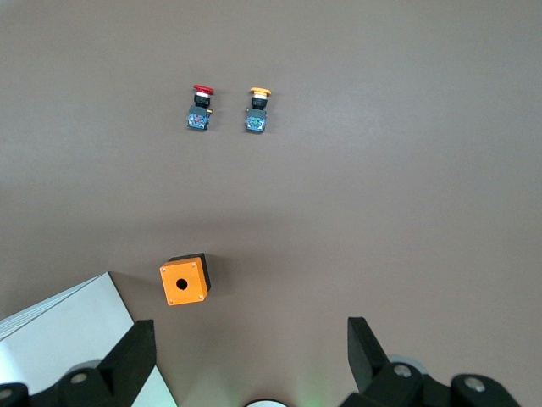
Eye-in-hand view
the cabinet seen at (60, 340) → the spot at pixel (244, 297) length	324 millimeters
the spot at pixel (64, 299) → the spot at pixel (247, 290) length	325 millimeters
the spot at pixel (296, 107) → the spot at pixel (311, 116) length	33 millimeters
